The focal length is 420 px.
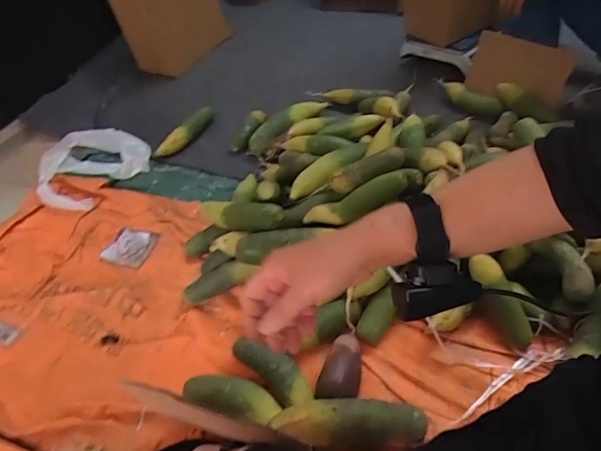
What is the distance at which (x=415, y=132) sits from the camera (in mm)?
994

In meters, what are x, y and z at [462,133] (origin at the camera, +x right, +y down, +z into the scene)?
(0.461, -0.261, 1.157)

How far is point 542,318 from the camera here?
73.5 centimetres

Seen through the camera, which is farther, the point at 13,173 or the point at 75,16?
the point at 75,16

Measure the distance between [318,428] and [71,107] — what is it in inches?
65.96

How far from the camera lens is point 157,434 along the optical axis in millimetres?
729

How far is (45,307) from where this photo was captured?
0.96m

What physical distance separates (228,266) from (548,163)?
2.223 feet

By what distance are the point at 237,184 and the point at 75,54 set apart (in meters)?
0.97

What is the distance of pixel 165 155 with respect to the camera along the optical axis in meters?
1.34

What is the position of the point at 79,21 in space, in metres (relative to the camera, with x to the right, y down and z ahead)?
(-0.807, -0.749, 1.610)

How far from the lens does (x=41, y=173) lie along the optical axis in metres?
1.33

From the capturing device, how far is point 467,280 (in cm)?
33.8

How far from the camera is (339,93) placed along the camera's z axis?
133.3 centimetres

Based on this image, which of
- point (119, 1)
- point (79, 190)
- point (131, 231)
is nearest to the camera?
point (131, 231)

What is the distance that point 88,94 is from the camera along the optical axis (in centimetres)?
176.8

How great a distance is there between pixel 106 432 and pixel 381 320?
0.52 meters

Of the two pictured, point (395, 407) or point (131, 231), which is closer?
point (395, 407)

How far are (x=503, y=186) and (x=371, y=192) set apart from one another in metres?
0.48

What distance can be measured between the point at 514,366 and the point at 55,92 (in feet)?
6.03

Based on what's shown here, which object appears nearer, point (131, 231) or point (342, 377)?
point (342, 377)

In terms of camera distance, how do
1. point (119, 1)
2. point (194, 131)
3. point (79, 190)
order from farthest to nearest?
point (119, 1) → point (194, 131) → point (79, 190)

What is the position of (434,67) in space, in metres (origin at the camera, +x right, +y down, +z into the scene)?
(0.458, -0.538, 1.396)
